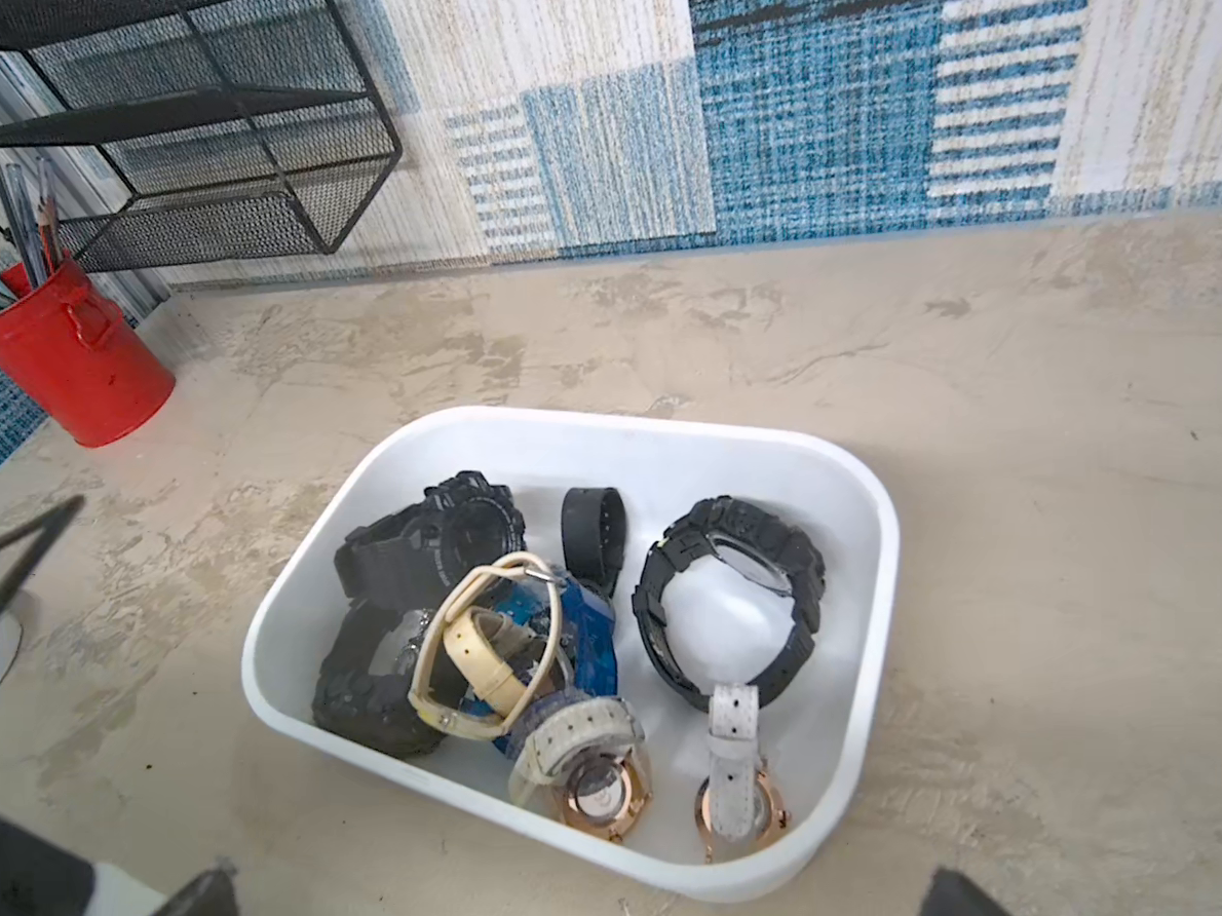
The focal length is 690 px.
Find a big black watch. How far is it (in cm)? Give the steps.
Position in the image: (404, 557)
Edge pixels: (348, 595), (511, 501)
Span in the image = √((511 - 348)² + (595 - 501)²) = 188 px
Physical span ≈ 7.9 cm
Distance from the camera = focal length × physical span / span in the image = 690 × 7.9 / 188 = 29.0 cm
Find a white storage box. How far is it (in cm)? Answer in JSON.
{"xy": [671, 463], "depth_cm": 31.1}
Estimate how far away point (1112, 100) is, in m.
0.393
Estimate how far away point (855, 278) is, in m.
0.430
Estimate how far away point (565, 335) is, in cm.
48.3
